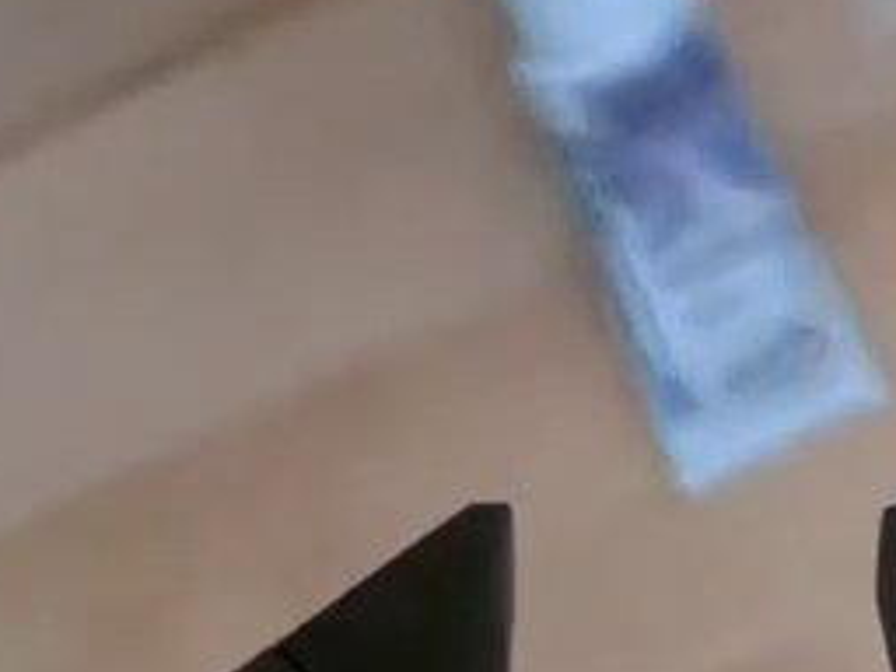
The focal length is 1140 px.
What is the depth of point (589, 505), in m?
0.192
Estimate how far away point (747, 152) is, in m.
0.152
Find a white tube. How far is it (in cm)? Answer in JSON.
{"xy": [670, 222], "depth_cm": 15.3}
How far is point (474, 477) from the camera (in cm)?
18.3
